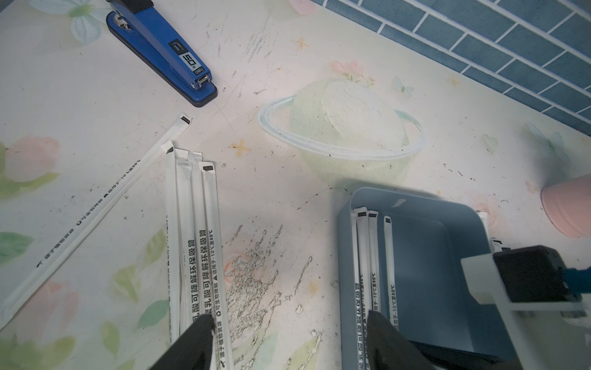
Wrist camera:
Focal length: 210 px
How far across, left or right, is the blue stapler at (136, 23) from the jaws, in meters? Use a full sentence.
The lateral shift required before the jaws line up with the blue stapler at (136, 23) is 0.162 m left.
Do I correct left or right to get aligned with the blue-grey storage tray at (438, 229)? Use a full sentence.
Relative to the end effector, the blue-grey storage tray at (438, 229) falls on the right.
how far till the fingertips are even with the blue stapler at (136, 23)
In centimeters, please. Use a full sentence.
Along where the gripper points, the separation between its tips and the blue stapler at (136, 23) is 21.3 cm.
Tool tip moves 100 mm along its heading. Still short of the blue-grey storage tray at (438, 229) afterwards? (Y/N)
Y.
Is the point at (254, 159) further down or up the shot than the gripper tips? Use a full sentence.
The point at (254, 159) is further up in the shot.
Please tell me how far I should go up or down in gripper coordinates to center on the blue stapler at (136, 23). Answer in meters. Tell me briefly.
Move the gripper 0.143 m up.
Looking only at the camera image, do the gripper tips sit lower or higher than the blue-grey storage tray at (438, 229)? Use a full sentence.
The gripper tips are lower in the camera image.
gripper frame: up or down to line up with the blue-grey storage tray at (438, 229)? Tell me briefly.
The gripper should go down.
